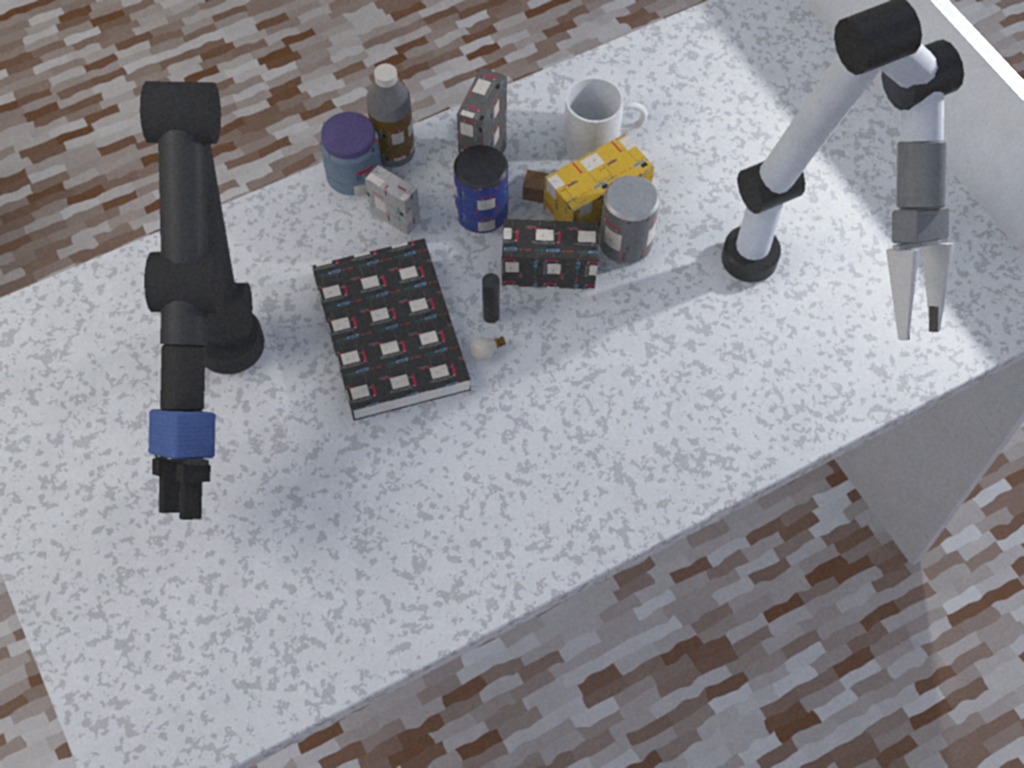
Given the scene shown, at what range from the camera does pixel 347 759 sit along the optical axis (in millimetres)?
2444

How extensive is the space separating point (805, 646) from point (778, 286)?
937 mm

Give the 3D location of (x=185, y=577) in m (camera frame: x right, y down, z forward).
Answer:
(-0.397, 0.235, 1.665)

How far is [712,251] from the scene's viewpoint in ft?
6.228

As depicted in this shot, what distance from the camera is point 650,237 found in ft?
6.074

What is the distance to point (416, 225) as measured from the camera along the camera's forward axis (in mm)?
1912

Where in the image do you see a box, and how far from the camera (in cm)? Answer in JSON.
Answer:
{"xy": [591, 180], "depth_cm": 186.1}

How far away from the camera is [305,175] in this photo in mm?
1955

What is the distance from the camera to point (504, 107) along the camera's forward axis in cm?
189.2

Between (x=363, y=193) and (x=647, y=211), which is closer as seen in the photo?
(x=647, y=211)

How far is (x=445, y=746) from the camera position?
2456 millimetres

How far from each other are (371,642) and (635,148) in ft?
2.498

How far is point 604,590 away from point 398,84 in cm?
114.1

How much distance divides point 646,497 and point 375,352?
39.8cm

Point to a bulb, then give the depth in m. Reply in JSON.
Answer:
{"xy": [486, 347], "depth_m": 1.789}

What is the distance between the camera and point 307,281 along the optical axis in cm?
187.0

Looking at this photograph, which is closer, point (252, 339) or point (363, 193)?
point (252, 339)

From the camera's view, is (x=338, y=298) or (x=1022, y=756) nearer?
(x=338, y=298)

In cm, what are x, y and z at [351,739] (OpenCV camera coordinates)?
(-28.8, 63.9, 246.1)
